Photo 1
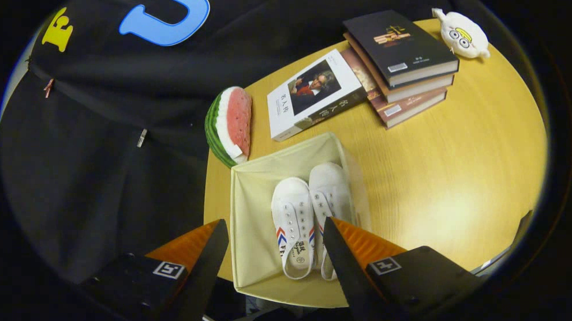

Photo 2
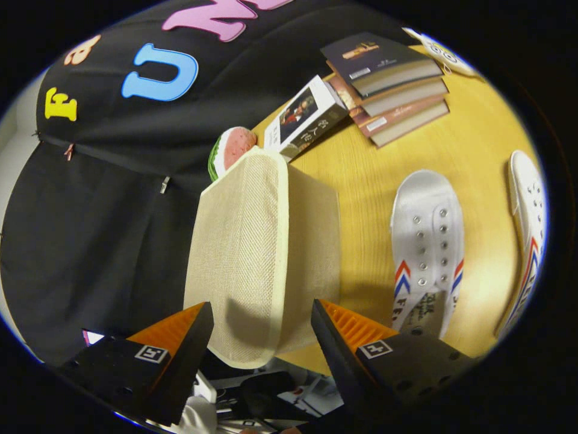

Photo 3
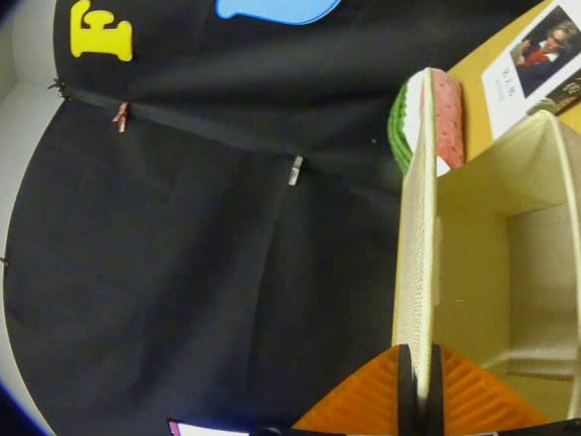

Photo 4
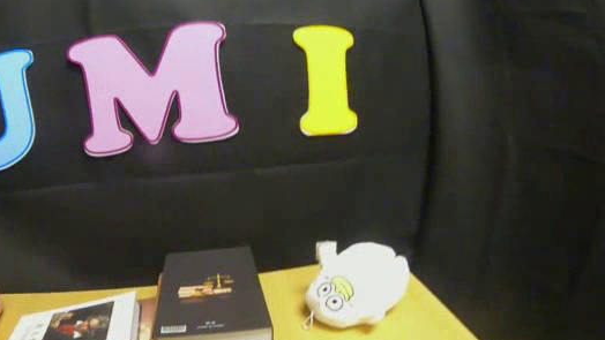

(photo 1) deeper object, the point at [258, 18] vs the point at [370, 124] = The point at [258, 18]
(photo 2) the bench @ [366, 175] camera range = 12 inches
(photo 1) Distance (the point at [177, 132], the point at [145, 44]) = 25 inches
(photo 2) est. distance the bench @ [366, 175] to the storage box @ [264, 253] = 10 inches
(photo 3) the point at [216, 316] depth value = 41 inches
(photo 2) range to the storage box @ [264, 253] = 6 inches
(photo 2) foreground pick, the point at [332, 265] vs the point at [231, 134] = The point at [332, 265]
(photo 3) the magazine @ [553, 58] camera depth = 11 inches
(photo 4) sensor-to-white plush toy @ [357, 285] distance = 25 inches
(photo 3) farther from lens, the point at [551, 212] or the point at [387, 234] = The point at [387, 234]
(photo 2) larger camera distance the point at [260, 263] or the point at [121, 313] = The point at [121, 313]
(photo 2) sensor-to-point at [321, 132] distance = 15 inches
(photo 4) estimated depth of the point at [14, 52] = 27 inches
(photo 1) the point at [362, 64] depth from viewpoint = 16 inches
